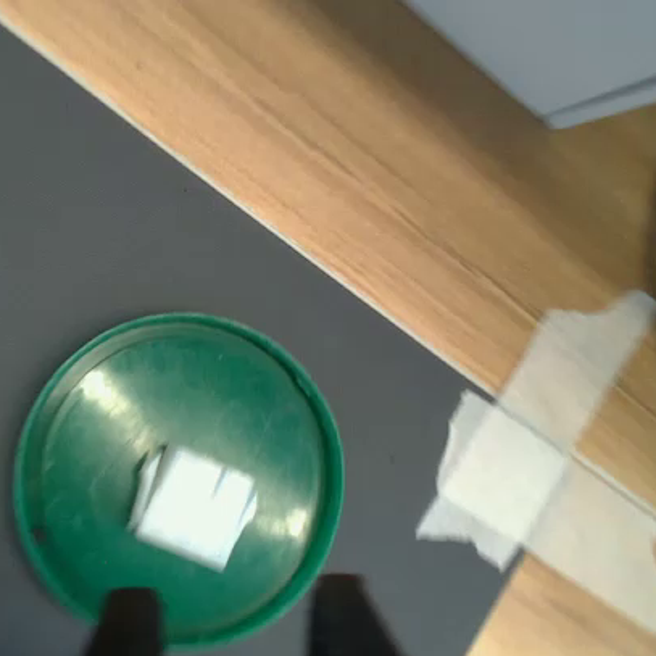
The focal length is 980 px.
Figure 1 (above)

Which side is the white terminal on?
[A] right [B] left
[B] left

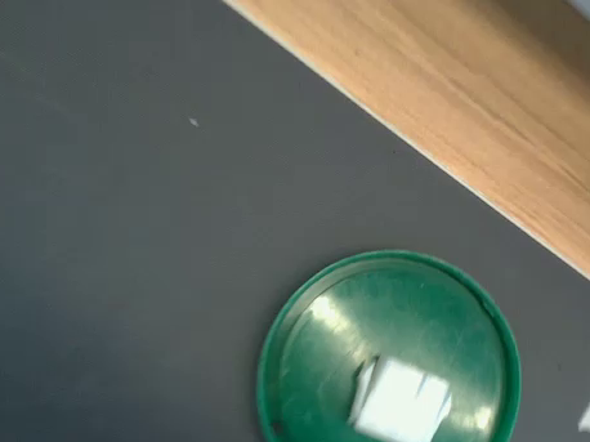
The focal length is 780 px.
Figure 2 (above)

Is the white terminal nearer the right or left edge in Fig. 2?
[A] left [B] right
[B] right

